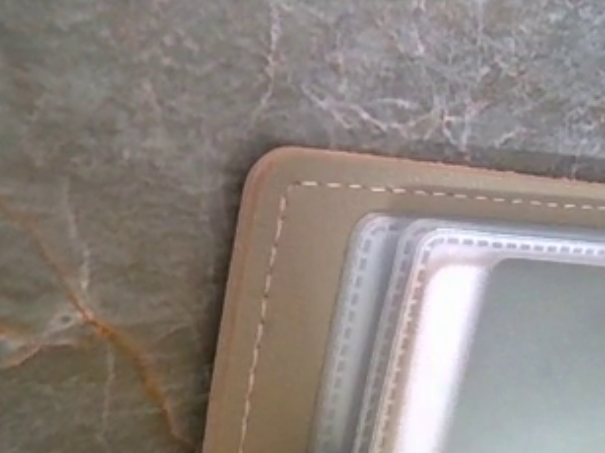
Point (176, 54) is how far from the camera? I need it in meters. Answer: About 0.076 metres.
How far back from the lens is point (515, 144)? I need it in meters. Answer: About 0.099 metres.
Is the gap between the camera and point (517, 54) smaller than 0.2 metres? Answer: Yes.
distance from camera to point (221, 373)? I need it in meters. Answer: About 0.087 metres.
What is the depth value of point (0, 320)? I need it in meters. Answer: About 0.076 metres.
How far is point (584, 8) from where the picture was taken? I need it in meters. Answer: About 0.097 metres.
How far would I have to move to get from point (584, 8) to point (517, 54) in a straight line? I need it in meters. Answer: About 0.011 metres.
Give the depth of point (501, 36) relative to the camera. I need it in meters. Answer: About 0.092 metres.
